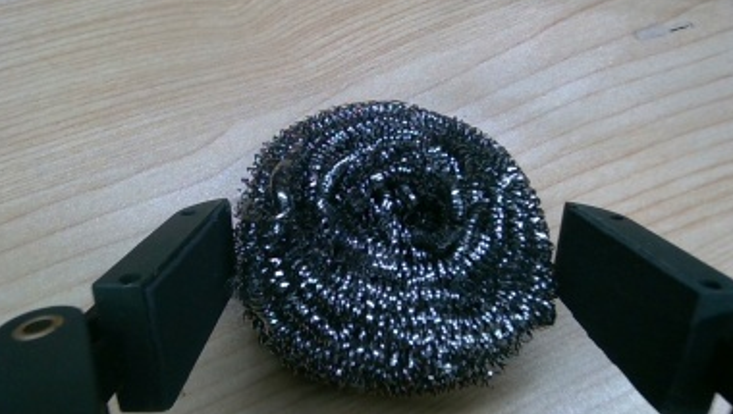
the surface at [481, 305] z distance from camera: 0.080 meters
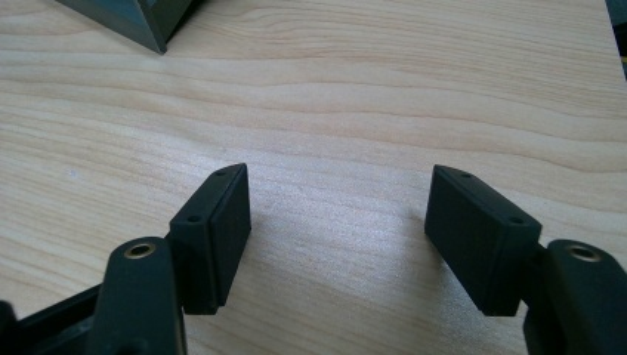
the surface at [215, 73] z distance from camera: 0.143 meters
